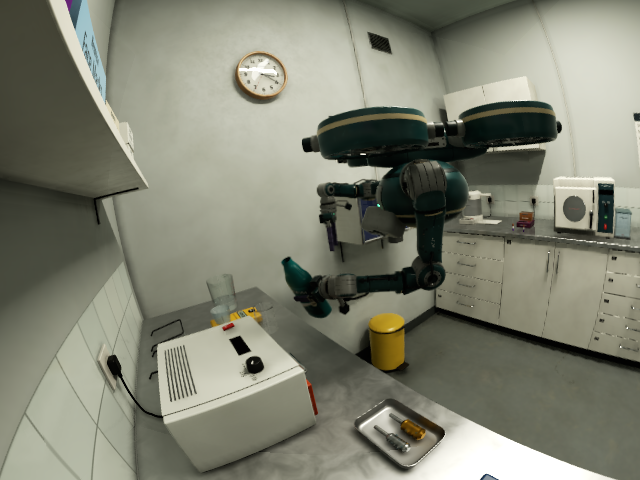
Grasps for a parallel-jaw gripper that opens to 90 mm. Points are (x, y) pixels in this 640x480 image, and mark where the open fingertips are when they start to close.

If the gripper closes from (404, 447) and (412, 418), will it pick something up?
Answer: No

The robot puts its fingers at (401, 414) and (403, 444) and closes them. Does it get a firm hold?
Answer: No

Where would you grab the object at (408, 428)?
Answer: [[404, 438], [426, 432]]

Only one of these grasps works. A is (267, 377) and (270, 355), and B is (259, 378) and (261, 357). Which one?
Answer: B

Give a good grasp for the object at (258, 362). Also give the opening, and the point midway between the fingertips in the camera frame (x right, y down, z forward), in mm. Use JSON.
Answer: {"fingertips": [[242, 371], [269, 363]], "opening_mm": 52, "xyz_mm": [-116, 232, 450]}

